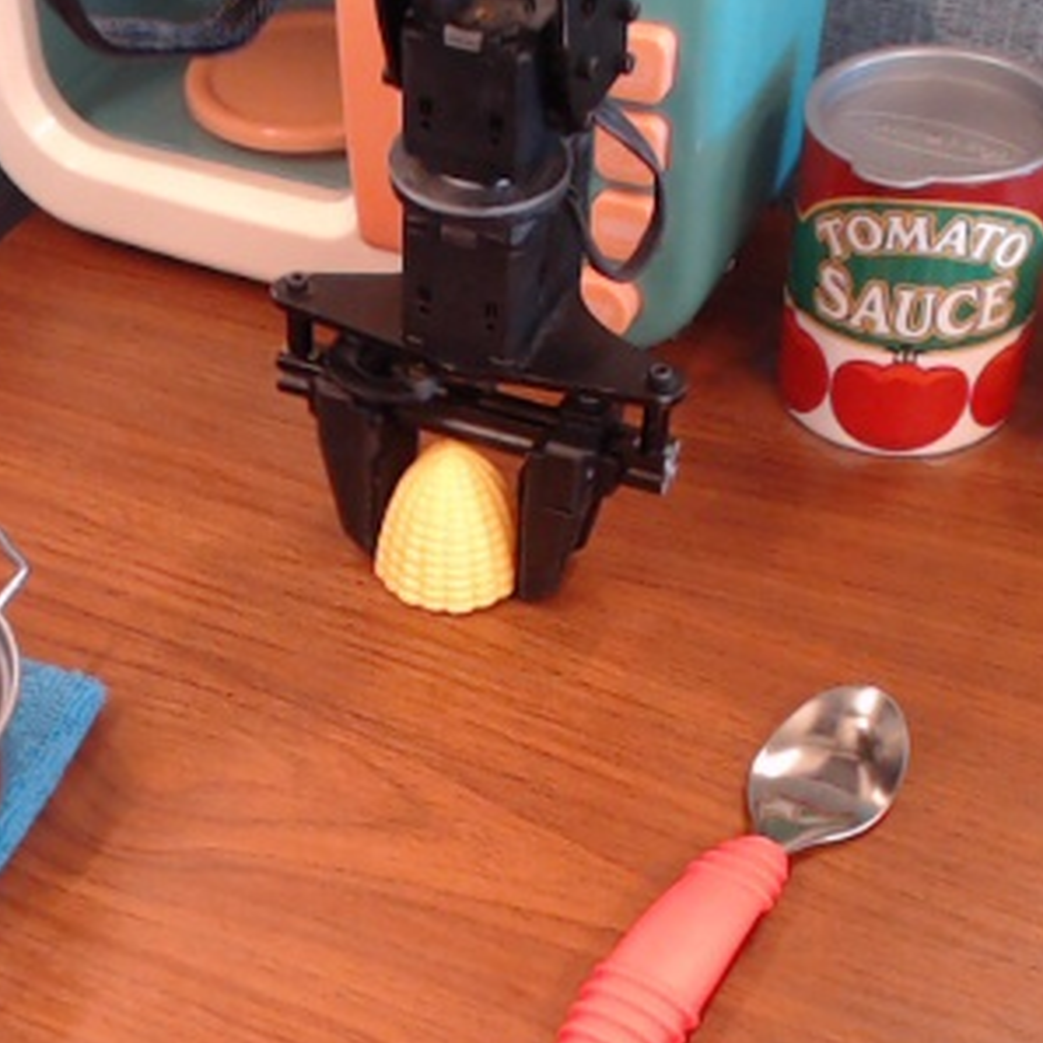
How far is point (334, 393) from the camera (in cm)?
50.8
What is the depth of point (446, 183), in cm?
45.6
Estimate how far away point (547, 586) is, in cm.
52.5
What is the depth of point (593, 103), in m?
0.453
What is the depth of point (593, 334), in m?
0.497
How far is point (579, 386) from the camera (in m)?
0.484
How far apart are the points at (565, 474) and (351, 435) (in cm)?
5.6
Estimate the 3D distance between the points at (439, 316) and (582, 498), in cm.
5.4
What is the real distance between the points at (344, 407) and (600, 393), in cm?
6.5
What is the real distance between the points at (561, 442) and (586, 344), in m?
0.024
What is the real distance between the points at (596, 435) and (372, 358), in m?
0.060
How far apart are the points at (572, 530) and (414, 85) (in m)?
0.112
